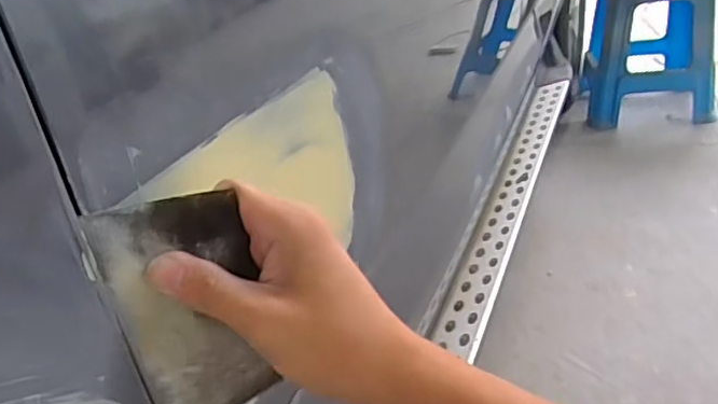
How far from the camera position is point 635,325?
53.68 inches

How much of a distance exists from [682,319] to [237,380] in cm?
125.4

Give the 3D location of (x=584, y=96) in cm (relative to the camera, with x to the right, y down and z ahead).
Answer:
(75.0, -35.1, 224.1)

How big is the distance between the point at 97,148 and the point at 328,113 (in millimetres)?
212

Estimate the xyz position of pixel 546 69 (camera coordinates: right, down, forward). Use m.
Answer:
(0.508, -0.361, 1.832)

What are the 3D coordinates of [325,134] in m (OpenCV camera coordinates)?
(-0.024, -0.047, 0.460)

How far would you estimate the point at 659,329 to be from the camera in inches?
52.96

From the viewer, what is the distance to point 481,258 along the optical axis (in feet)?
3.717

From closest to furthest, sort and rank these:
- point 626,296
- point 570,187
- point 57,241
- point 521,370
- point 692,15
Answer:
point 57,241, point 521,370, point 626,296, point 570,187, point 692,15

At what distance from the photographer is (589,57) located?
232.8 centimetres

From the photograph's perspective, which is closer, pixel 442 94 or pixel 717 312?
pixel 717 312

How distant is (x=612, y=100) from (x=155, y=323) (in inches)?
79.13

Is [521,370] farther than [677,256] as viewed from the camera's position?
No

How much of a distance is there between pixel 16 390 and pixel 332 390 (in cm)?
12.8

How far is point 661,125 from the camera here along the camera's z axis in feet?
6.934

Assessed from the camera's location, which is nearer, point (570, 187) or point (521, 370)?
point (521, 370)

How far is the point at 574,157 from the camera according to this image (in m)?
2.011

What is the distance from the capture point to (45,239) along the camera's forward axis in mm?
252

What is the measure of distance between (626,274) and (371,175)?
1.144 metres

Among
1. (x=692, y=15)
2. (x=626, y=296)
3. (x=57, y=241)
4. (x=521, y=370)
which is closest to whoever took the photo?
(x=57, y=241)

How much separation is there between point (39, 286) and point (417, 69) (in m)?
1.352

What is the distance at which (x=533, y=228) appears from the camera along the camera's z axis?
167.6cm

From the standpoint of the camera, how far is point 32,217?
245 millimetres
